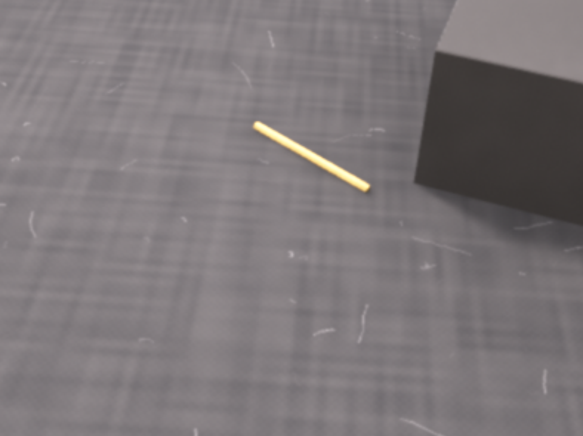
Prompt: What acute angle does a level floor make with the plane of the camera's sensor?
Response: 46°

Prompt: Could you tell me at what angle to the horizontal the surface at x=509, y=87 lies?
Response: 90°

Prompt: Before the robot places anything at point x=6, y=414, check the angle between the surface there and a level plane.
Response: 0°

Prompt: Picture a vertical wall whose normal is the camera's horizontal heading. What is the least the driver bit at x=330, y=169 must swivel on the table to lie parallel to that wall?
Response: 41°

